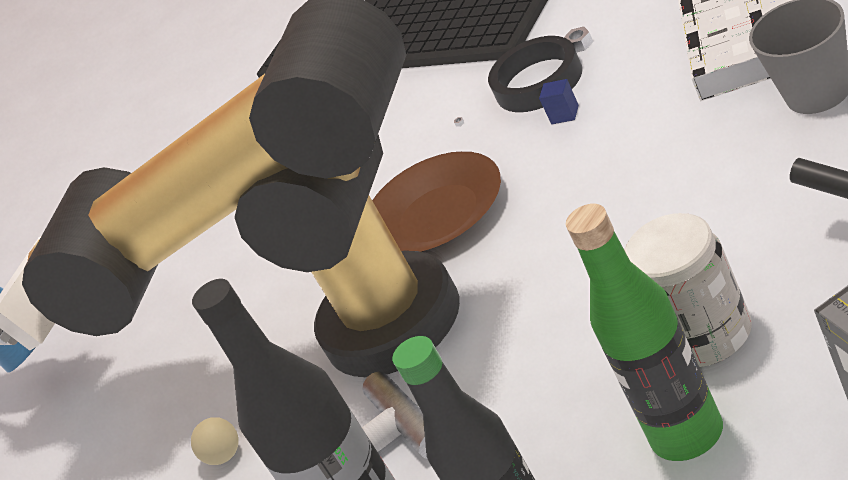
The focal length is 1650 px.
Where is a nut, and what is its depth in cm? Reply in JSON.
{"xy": [579, 38], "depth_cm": 174.8}
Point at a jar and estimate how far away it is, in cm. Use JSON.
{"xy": [694, 283], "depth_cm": 127.6}
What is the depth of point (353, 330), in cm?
150.0
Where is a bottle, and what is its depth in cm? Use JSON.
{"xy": [456, 421], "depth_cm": 114.7}
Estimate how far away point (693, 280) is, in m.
1.277
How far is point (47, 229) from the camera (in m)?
1.465
